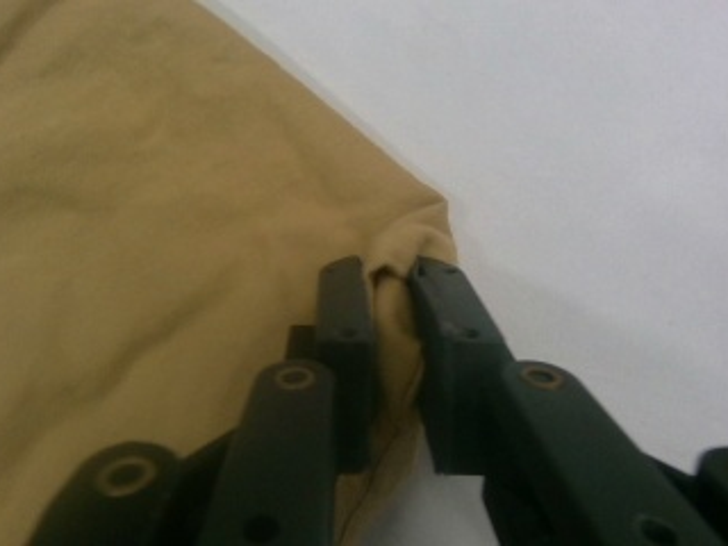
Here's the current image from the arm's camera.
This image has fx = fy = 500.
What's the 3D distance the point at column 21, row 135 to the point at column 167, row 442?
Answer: 6.9 centimetres
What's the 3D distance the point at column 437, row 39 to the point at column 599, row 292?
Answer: 7.9 centimetres
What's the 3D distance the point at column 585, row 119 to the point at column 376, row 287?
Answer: 7.7 centimetres
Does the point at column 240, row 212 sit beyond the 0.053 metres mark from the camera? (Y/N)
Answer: Y
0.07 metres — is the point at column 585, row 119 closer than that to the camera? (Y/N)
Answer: N
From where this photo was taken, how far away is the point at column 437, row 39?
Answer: 13.7 centimetres
